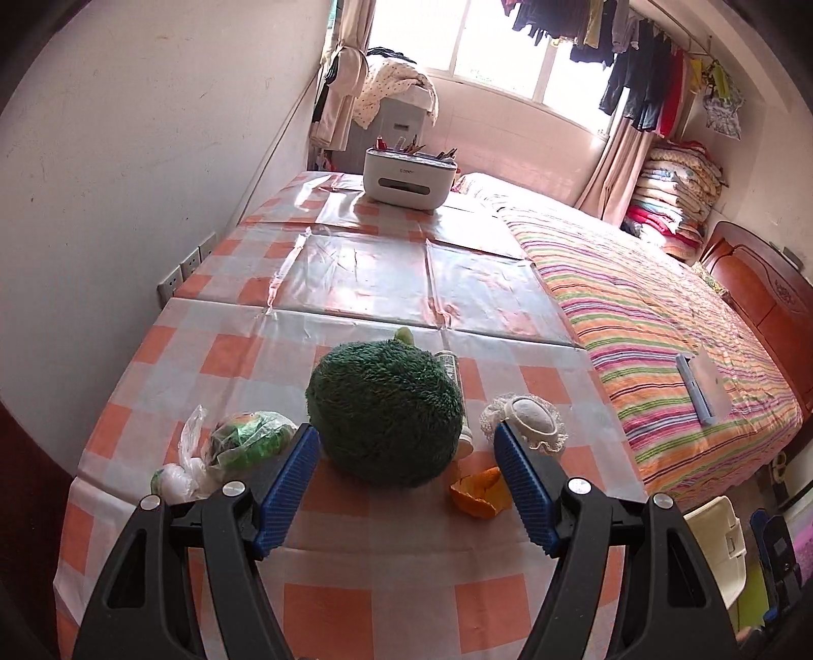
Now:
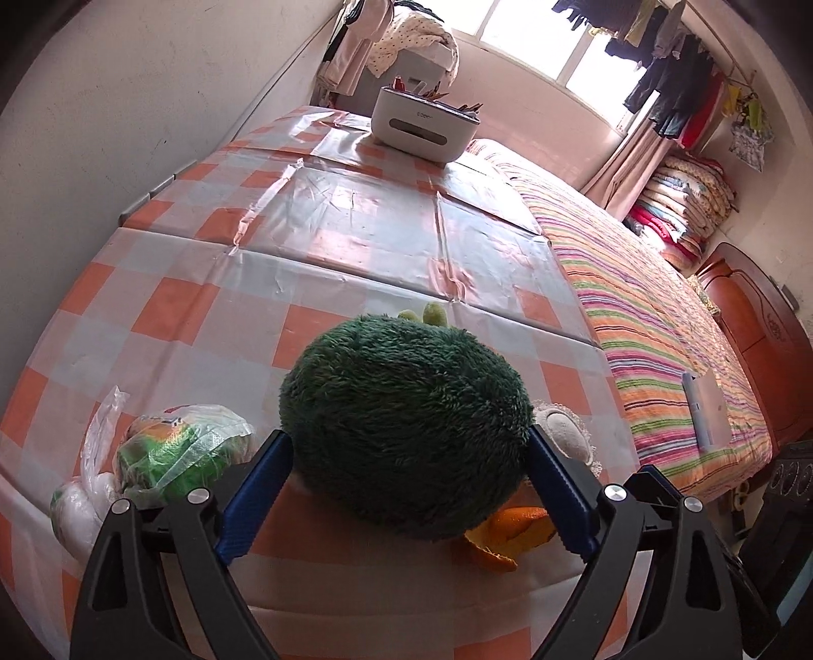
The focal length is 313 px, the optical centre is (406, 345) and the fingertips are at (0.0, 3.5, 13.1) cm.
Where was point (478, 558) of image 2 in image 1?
[464, 506]
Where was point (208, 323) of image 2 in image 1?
[259, 363]
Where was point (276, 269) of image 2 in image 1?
[303, 321]
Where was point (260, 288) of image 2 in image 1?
[293, 335]
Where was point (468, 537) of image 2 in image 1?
[455, 488]
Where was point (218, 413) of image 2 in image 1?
[275, 415]
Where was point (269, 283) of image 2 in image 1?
[299, 332]
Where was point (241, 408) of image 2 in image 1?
[289, 415]
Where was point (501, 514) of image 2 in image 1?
[477, 473]
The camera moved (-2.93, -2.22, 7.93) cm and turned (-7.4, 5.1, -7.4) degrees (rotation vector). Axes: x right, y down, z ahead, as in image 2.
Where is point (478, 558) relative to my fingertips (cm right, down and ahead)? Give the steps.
In image 1: (464, 506)
Lens distortion: too large to triangulate
Depth by eye ≈ 13.1 cm
Right of the camera ≈ 3.7 cm
Down from the camera ≈ 11.0 cm
Offset = (right, down, depth) − fingertips = (3.7, 11.0, 13.1) − (0.0, 3.5, 13.1) = (3.7, 7.5, 0.0) cm
If I closed now, would that point be between the fingertips? no
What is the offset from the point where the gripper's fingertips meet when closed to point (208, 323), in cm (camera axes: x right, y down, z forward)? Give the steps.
In image 1: (259, 363)
Lens distortion: too large to triangulate
Depth by eye ≈ 18.0 cm
Right of the camera ≈ -13.4 cm
Down from the camera ≈ -1.5 cm
Offset = (right, down, depth) − fingertips = (-13.4, -1.5, 18.0) − (0.0, 3.5, 13.1) = (-13.4, -5.0, 4.9) cm
If I closed now, would that point be between the fingertips? no
